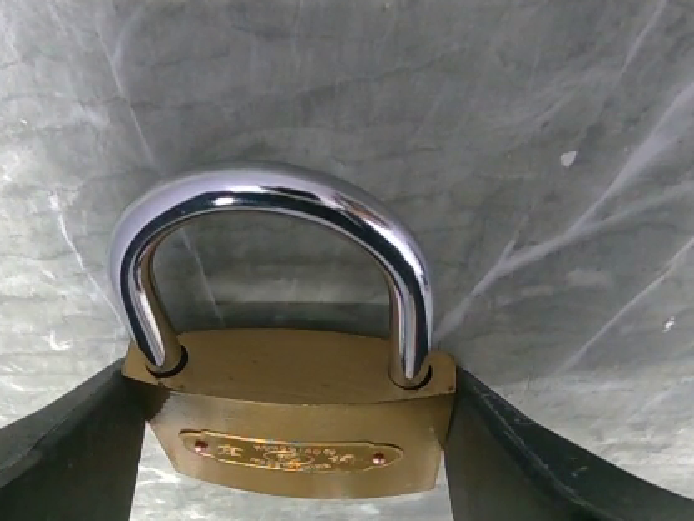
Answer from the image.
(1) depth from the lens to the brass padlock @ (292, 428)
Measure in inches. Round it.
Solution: About 5in.
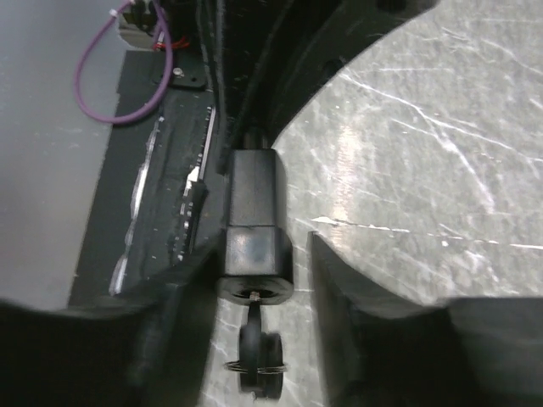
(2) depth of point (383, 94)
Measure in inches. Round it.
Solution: About 17in.
